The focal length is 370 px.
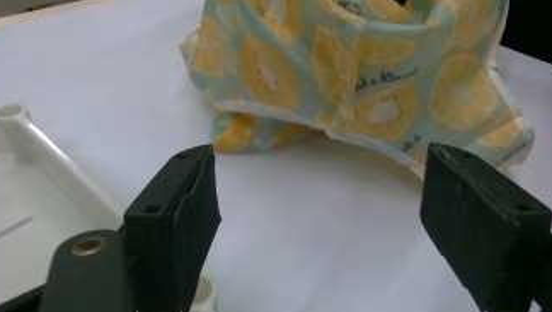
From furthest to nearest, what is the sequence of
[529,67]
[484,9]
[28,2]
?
[28,2] > [529,67] > [484,9]

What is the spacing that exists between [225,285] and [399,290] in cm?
9.2

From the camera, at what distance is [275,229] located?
8.58 inches

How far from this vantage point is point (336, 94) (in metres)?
0.197

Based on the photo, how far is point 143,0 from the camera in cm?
44.0

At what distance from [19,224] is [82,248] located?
0.169m

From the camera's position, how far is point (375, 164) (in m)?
0.265

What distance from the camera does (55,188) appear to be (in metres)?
0.222

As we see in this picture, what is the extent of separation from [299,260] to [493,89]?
15.0cm

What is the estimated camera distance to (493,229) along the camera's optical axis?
0.070 meters

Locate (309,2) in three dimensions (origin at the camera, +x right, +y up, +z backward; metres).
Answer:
(0.017, 0.077, -0.183)

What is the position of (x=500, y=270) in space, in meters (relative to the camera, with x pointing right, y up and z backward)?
(0.042, -0.021, -0.068)

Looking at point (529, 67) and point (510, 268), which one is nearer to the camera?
point (510, 268)

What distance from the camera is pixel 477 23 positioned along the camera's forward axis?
0.191 meters

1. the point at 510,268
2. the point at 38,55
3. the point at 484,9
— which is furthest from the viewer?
the point at 38,55

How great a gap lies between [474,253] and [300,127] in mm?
193

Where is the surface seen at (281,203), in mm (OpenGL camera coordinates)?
(4, -30, -232)

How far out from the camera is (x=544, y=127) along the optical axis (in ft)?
1.046

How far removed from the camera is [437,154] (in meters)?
0.092

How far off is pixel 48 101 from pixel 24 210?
0.111 m

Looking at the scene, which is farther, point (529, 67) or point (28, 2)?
point (28, 2)

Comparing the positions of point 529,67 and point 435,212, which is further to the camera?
point 529,67

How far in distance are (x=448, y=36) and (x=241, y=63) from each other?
4.52 inches
